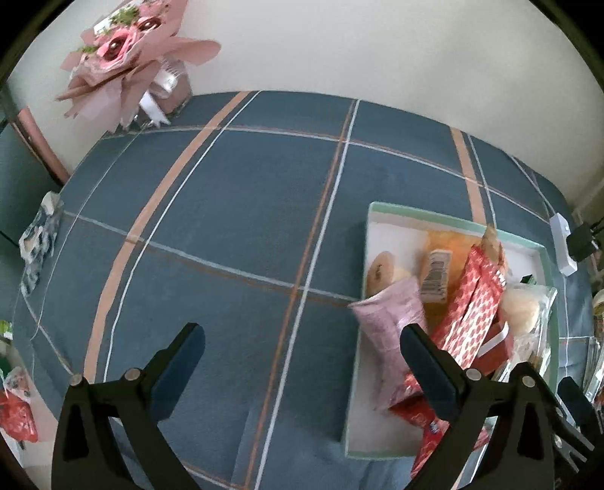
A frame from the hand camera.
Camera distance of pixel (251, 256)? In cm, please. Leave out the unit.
22.7
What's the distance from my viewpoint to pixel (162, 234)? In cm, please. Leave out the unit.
24.2
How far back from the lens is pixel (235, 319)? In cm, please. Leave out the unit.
20.1
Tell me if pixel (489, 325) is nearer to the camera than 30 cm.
Yes.
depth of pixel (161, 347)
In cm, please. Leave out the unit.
18.8
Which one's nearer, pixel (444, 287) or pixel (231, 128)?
pixel (444, 287)
